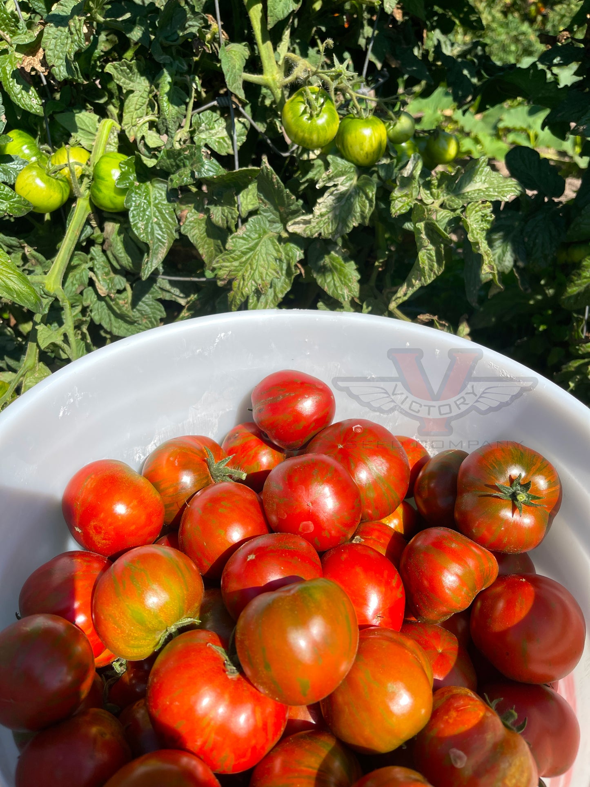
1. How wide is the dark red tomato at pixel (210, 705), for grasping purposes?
0.081 m.
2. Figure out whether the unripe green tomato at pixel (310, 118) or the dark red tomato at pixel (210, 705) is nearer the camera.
The dark red tomato.
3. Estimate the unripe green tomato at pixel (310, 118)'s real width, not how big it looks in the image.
0.047 m.
